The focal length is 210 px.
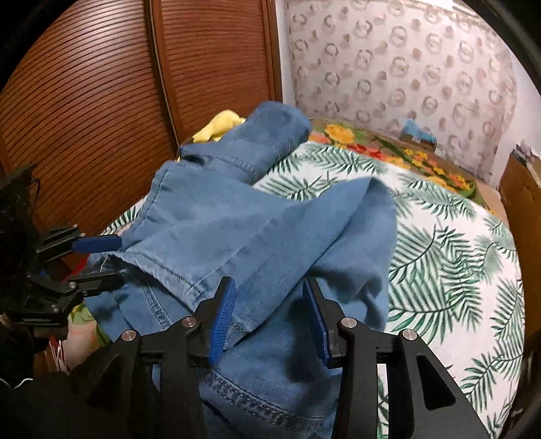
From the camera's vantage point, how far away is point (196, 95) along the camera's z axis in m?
0.80

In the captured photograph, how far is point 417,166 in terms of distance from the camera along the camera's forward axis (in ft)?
3.52

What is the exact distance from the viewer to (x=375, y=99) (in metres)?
1.61

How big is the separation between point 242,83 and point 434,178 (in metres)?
1.24

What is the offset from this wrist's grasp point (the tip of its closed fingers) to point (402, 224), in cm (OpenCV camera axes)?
(17.2, -4.4, 11.5)

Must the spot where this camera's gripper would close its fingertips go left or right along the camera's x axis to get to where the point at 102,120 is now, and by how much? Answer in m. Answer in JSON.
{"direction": "left", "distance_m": 0.583}

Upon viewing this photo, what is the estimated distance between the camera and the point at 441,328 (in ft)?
0.47

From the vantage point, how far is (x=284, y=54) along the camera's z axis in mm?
1686

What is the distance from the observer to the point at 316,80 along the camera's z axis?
5.920 feet

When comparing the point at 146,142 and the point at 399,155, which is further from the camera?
the point at 399,155

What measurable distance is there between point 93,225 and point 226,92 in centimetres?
87.2

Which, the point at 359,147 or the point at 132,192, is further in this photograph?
the point at 359,147

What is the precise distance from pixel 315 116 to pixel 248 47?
55.99 inches

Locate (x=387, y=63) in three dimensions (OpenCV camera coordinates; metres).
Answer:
(1.062, -1.502, 1.276)

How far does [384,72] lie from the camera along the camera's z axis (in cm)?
136.4

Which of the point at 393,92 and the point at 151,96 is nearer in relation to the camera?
the point at 151,96

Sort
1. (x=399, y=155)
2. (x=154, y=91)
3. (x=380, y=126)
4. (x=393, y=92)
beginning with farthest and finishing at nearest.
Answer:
(x=380, y=126), (x=393, y=92), (x=399, y=155), (x=154, y=91)

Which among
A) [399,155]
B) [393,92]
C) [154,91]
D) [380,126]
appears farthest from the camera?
[380,126]

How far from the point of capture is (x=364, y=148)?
1202 mm

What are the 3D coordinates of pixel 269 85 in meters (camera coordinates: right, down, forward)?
(0.005, -0.927, 1.162)

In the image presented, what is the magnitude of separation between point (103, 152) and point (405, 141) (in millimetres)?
2113

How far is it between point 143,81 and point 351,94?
1891 mm

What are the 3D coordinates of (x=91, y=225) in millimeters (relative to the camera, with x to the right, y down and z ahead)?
(-683, -17, 621)

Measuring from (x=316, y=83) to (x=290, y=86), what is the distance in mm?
299

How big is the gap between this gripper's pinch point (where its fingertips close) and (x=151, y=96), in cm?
88.2

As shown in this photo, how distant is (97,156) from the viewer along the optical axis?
1.821ft
